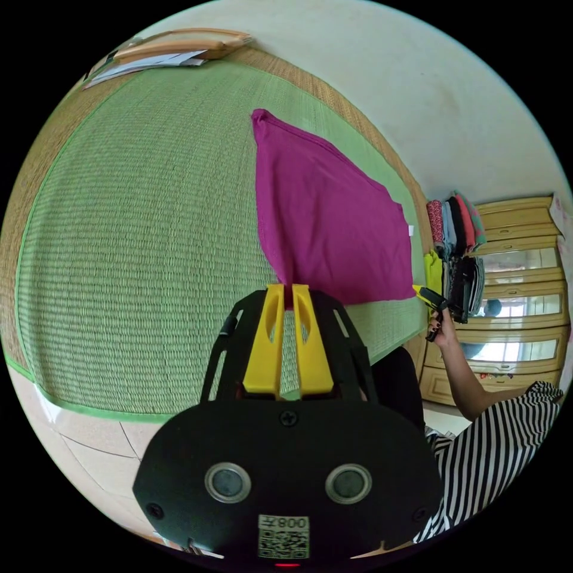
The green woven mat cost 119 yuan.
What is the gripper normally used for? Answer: Grasping and holding things
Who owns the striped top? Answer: The photo can't show who owns the striped top.
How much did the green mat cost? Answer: The green mat cost 119 yuan.
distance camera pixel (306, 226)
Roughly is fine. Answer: The depth is 248 millimeters.
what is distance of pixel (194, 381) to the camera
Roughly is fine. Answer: Roughly 159 millimeters.
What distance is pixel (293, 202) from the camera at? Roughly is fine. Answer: Maybe 238 millimeters.
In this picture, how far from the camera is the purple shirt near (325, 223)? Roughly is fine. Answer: Roughly 270 millimeters.
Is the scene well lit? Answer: Yes, the scene is lit well enough to see the objects clearly.
